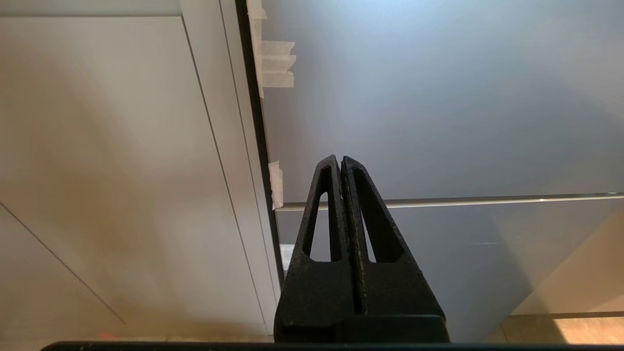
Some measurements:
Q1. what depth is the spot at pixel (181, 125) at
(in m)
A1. 0.51 meters

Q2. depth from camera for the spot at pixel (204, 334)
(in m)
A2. 1.17 meters

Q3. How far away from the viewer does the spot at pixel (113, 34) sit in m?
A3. 0.41 meters

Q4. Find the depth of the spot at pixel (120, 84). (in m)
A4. 0.46 meters

